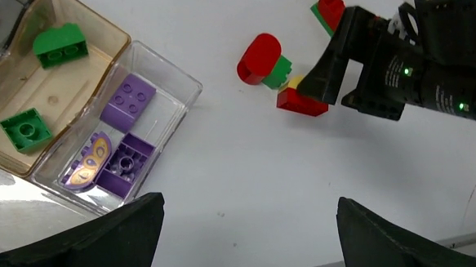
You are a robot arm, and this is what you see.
Seen from the camera, to align the gripper with the green brick near (x=26, y=130), should I move the green brick near (x=26, y=130) left or right?
a. right b. left
=> a.
If a lamp at the camera lit two equally pale objects, which would get more light, the green brick near (x=26, y=130) or the small red rectangular plastic brick near (x=331, y=6)?
a. the small red rectangular plastic brick b. the green brick
=> b.
In a depth map coloured red for near and blue for far, would the small red rectangular plastic brick near (x=331, y=6) be redder than the green brick near (x=26, y=130)?
a. no b. yes
=> a.
From the camera's view, to sweep the green brick near (x=26, y=130) away from the gripper, do you sweep to the left?
a. yes b. no
=> a.
